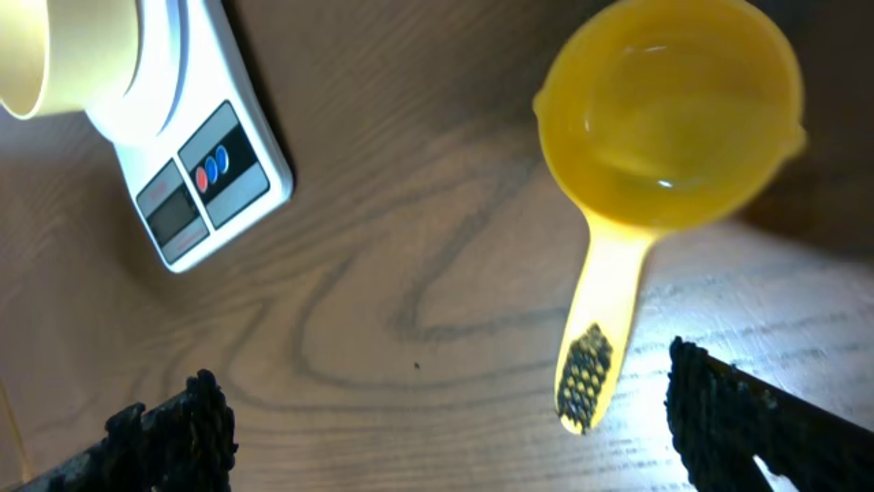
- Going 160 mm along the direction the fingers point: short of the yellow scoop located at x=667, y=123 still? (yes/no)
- no
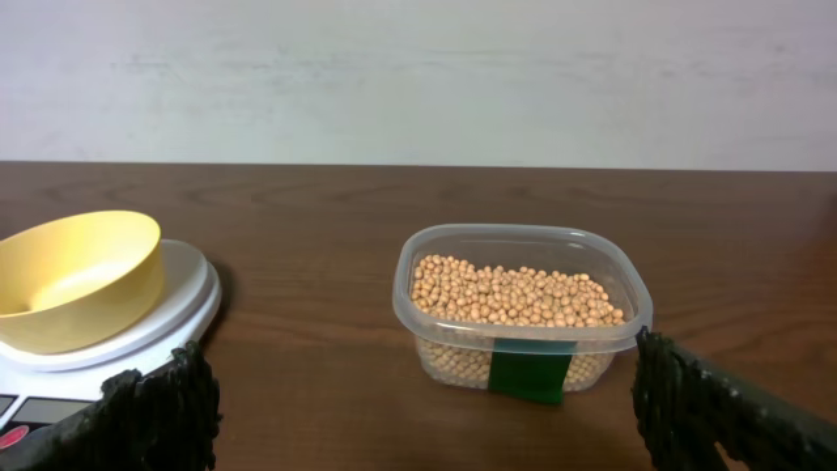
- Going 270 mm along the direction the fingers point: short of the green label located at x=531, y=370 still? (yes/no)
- no
